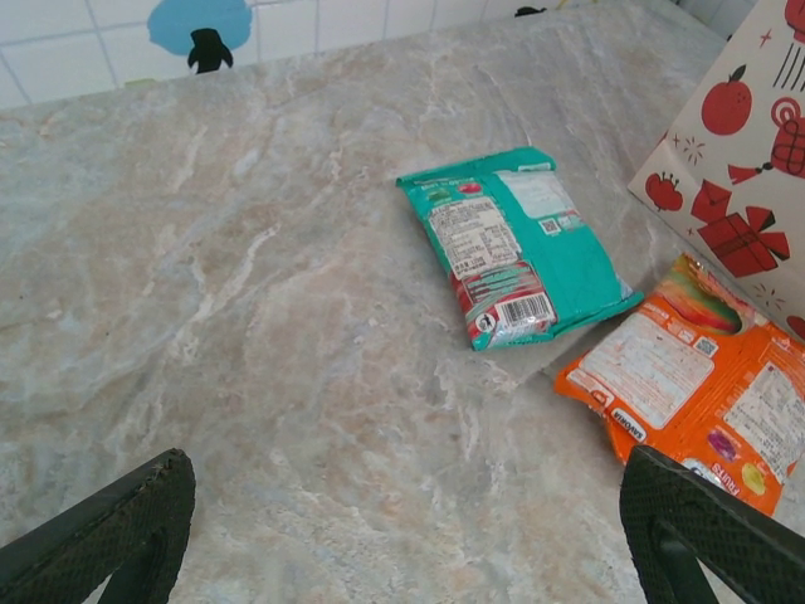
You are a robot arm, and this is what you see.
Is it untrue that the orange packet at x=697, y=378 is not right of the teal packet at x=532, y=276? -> Yes.
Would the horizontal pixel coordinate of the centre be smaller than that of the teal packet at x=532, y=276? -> Yes.
